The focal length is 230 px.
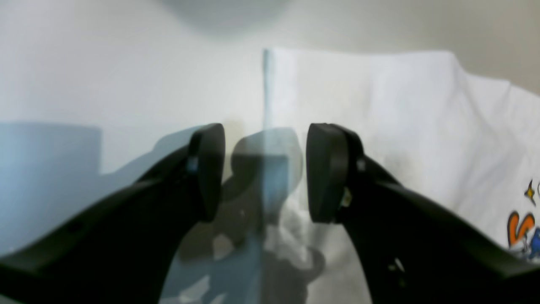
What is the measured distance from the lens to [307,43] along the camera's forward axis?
0.150 m

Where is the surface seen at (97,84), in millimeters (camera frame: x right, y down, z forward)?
(-84, -33, 108)

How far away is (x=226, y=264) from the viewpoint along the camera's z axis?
137mm

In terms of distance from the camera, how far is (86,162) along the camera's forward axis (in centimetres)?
10.9

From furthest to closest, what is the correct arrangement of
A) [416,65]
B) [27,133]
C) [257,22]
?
1. [416,65]
2. [257,22]
3. [27,133]

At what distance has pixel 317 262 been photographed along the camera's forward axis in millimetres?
160

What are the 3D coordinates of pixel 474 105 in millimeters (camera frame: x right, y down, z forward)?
(192, -47, 217)

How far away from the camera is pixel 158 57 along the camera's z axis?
4.64 inches

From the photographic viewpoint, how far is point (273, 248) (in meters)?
0.147

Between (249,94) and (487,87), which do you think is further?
(487,87)

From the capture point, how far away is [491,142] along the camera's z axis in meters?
0.223

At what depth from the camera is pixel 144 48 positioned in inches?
4.53

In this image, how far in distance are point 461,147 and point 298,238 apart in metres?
0.174

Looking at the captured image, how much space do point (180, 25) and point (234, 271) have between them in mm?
143

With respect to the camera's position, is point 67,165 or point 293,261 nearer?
point 67,165

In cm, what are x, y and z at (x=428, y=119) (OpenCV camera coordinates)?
(13.0, -3.0, 19.2)

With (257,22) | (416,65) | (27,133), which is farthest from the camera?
(416,65)

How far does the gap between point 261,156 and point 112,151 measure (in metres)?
0.078

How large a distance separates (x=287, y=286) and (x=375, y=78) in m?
0.162

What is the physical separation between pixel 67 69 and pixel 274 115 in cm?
10.4

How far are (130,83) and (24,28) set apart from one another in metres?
0.045

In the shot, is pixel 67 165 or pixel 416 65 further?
pixel 416 65

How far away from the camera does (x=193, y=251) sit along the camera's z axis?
0.424 feet
